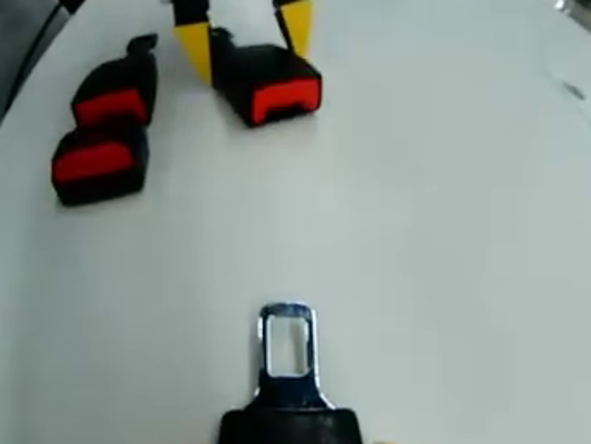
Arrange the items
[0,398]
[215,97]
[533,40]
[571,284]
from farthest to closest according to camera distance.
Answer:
[533,40], [215,97], [571,284], [0,398]

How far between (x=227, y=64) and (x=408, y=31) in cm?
23.1

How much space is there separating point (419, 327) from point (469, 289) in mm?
37

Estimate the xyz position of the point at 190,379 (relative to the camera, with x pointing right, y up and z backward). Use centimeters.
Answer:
(-4.1, -6.1, -13.1)

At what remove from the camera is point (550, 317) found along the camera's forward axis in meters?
0.16

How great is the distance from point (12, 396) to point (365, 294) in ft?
0.56

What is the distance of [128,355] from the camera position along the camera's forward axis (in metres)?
0.13

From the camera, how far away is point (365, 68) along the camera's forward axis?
0.908 feet

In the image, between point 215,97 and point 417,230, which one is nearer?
point 417,230

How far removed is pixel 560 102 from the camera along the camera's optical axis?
0.32 m

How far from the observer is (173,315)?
0.479 feet

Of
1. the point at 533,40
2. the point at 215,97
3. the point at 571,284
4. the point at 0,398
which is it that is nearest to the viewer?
the point at 0,398

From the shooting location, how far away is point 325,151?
0.21m

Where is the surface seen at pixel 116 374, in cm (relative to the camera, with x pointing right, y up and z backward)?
(-7.4, -6.0, -12.8)

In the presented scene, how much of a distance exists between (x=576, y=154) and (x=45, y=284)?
15.92 inches

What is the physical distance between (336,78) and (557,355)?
23.2cm

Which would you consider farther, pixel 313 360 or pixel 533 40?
pixel 533 40

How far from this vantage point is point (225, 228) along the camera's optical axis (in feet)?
0.57

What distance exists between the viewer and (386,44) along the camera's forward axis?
1.024ft

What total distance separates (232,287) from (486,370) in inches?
4.82

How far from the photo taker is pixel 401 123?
0.772ft

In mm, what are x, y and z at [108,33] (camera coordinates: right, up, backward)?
(-189, 209, -314)

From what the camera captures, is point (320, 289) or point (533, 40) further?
point (533, 40)
